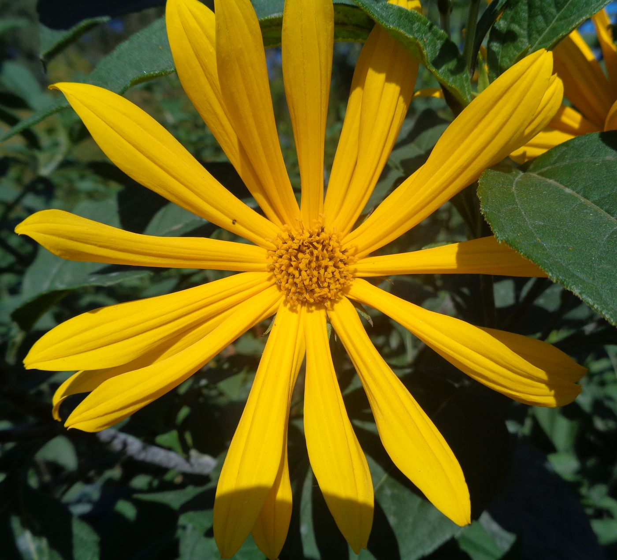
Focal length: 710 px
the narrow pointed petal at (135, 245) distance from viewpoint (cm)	16
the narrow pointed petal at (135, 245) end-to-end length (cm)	5
